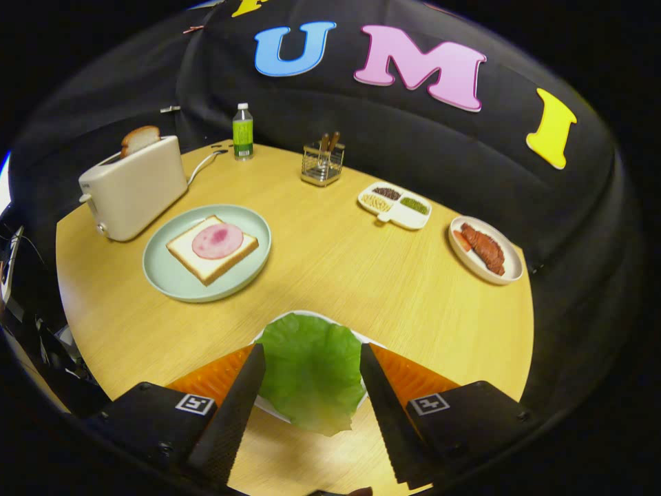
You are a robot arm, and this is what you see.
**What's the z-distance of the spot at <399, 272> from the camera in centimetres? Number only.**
34

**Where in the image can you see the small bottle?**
<243, 131>

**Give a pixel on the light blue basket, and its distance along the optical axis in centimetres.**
Can't see any light blue basket

